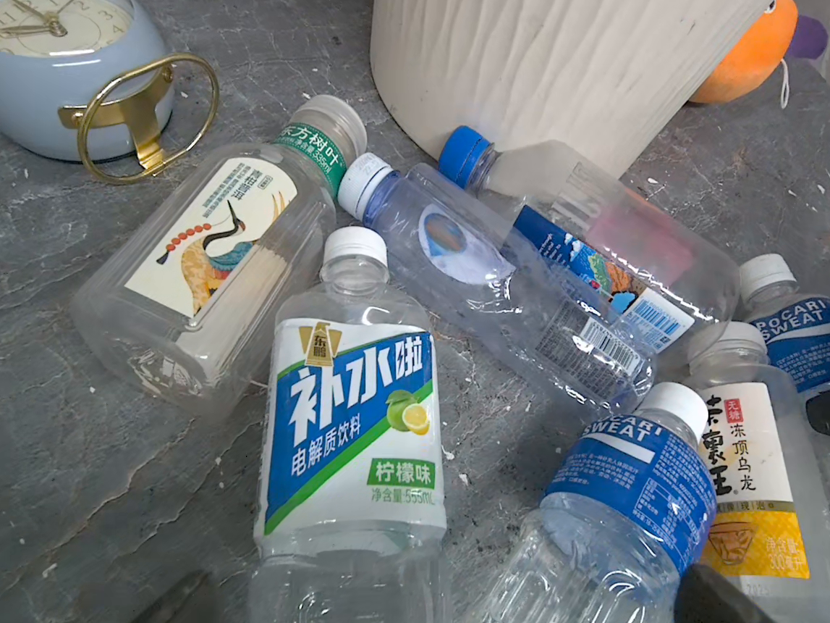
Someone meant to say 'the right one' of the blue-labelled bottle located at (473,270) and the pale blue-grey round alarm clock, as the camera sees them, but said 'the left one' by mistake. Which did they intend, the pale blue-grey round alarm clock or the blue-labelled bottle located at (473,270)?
the blue-labelled bottle

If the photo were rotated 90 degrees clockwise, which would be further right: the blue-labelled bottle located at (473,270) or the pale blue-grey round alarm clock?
the pale blue-grey round alarm clock

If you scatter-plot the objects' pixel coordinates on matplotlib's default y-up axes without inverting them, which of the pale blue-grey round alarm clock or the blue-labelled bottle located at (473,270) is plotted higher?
the blue-labelled bottle

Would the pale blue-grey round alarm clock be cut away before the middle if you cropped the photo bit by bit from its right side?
no

